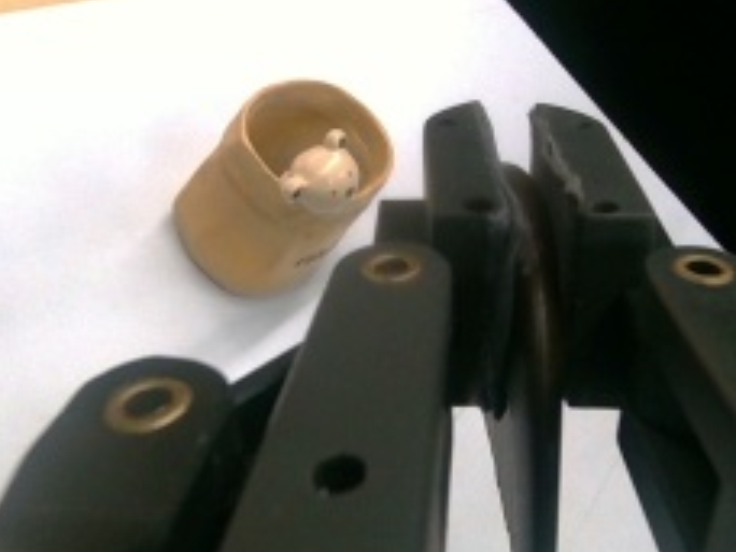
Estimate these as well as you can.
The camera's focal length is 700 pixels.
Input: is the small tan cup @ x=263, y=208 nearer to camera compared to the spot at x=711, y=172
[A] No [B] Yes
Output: B
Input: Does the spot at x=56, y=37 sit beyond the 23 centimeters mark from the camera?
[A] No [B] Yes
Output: B
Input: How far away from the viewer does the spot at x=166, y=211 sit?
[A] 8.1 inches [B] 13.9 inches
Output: B
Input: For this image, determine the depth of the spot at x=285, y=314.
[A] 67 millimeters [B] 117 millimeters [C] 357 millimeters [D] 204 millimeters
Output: C
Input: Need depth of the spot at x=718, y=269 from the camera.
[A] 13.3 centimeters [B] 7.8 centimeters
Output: B
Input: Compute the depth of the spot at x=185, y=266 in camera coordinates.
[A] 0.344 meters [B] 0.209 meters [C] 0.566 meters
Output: A
